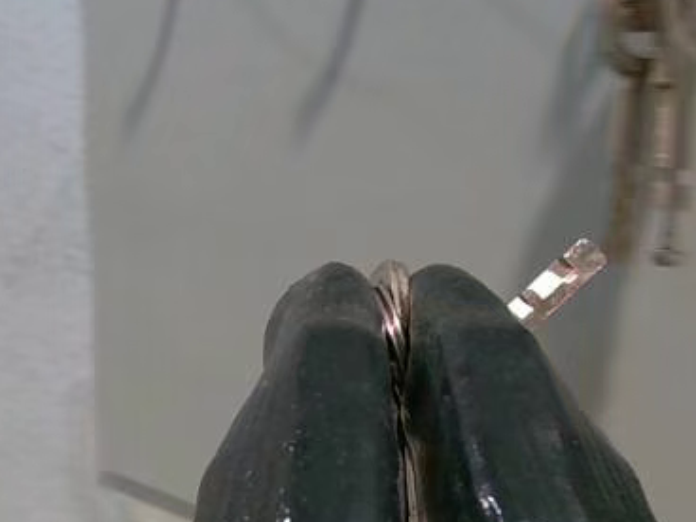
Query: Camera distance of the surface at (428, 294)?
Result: Roughly 8.8 cm.
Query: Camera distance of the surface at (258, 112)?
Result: Roughly 20.3 cm.
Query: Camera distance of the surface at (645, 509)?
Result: Roughly 6.5 cm.
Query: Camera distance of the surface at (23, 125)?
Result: Roughly 27.5 cm.
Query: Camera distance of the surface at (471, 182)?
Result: Roughly 16.8 cm.
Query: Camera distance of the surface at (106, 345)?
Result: Roughly 26.2 cm.
